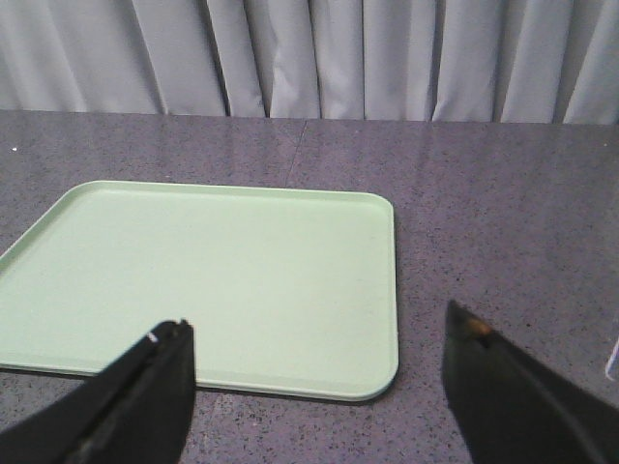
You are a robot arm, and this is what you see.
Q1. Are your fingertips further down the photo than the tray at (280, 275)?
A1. Yes

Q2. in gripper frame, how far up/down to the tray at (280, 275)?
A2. Down 0.129 m

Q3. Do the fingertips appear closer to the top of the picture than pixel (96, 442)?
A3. Yes

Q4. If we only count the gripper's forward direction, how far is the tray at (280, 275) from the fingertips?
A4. Roughly 0.292 m

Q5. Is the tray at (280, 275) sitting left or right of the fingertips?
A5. Left

